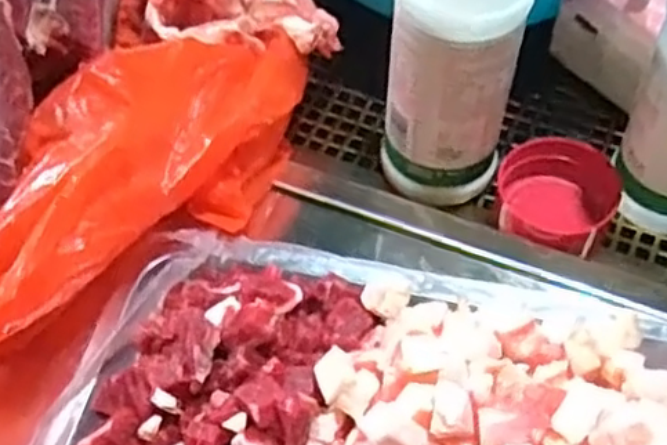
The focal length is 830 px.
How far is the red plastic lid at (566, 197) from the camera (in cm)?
45.8
